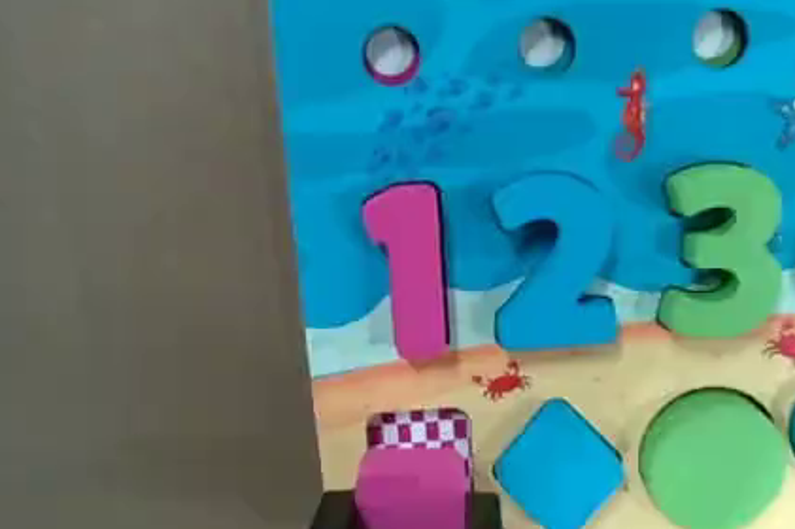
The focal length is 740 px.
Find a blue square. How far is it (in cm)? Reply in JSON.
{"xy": [559, 471], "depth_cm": 17.5}
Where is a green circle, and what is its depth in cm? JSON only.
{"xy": [710, 454], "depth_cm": 17.6}
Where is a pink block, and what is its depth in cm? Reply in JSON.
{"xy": [414, 492], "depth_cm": 14.7}
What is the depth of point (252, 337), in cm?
17.5
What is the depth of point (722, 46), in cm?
16.1
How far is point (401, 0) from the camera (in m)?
0.153
